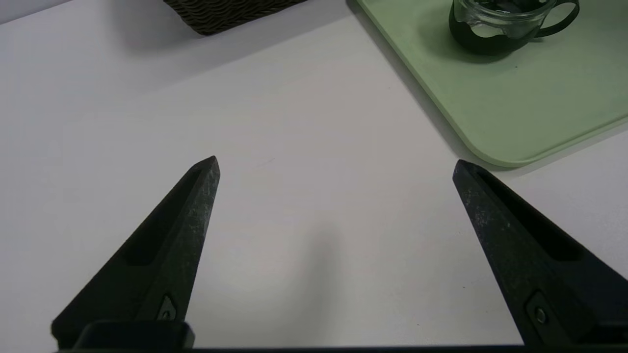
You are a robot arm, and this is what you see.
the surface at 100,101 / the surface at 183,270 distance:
31.2 cm
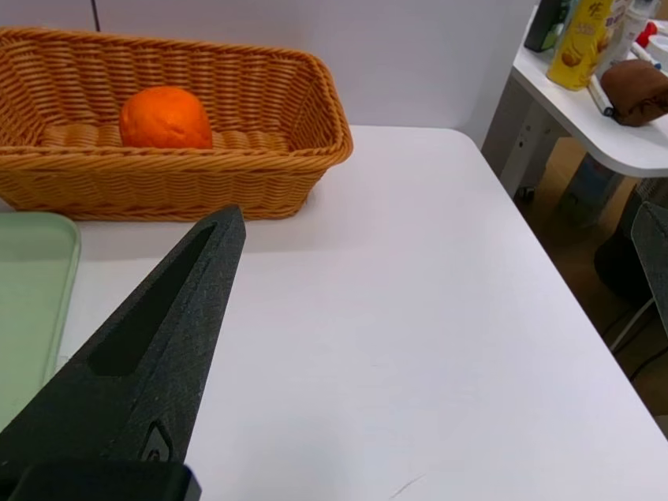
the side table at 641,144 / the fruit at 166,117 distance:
60.9 cm
